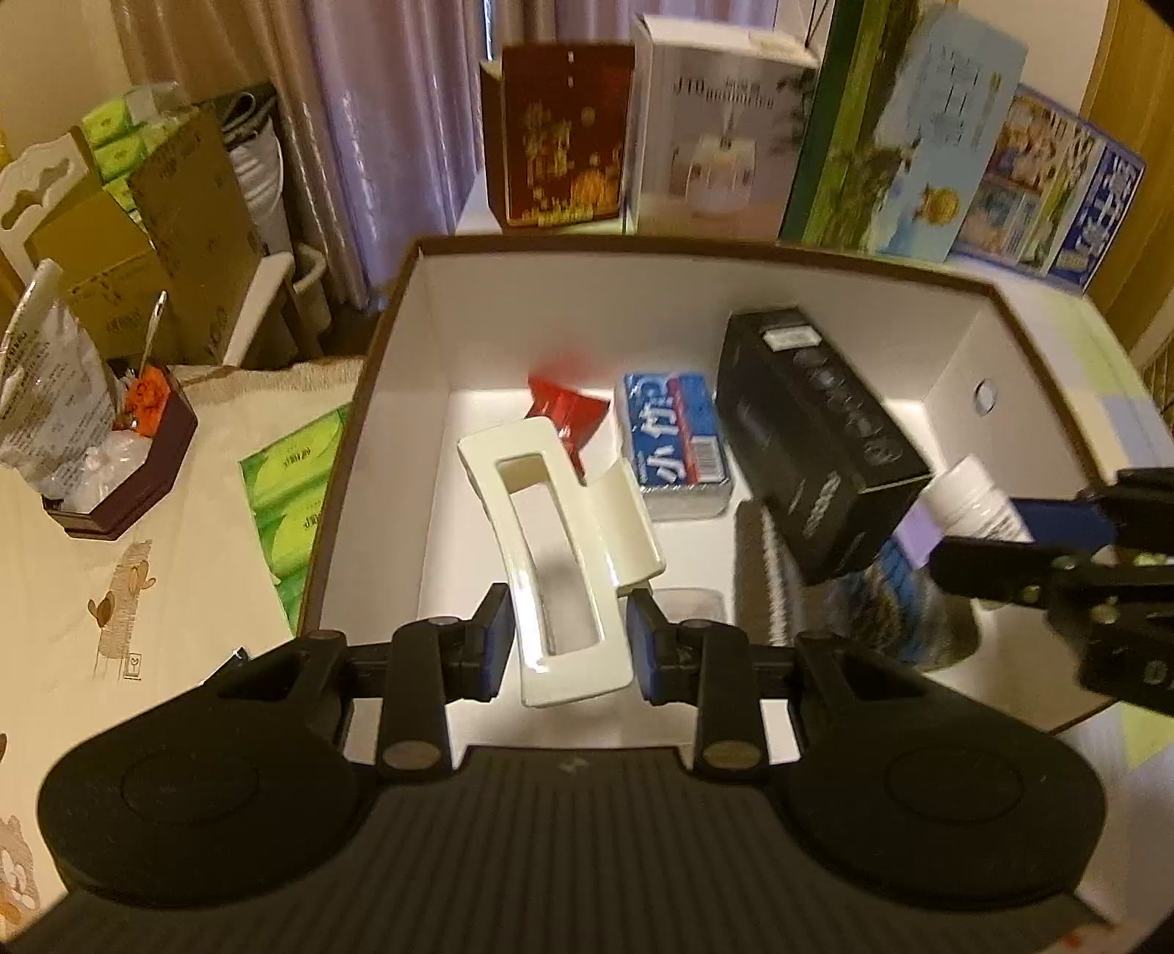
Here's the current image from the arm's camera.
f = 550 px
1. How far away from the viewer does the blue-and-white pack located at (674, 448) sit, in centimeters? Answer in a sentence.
The blue-and-white pack located at (674, 448) sits 28.4 cm from the camera.
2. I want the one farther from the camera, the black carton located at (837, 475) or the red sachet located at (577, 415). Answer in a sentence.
From the camera's viewpoint, the farther of the black carton located at (837, 475) and the red sachet located at (577, 415) is the red sachet.
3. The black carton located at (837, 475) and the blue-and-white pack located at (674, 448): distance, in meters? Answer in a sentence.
Measured point to point, the black carton located at (837, 475) and the blue-and-white pack located at (674, 448) are 0.094 m apart.
